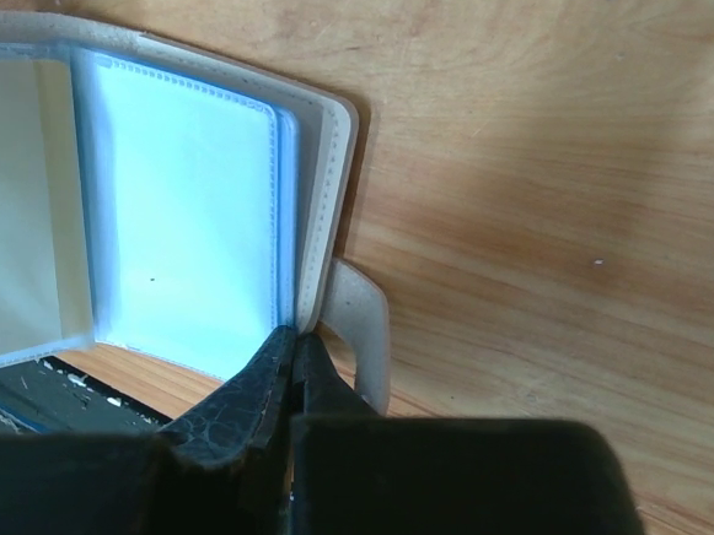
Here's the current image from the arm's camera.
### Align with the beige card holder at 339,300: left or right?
right

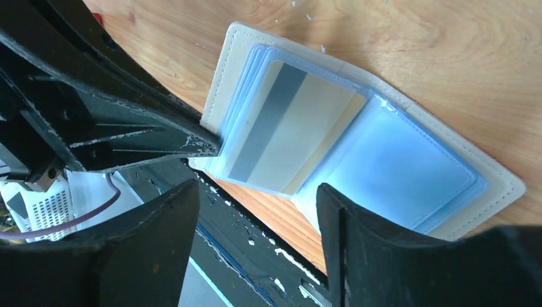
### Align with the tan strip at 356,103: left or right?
right

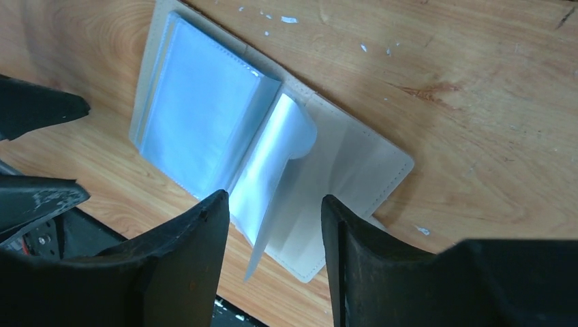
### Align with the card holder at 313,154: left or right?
right

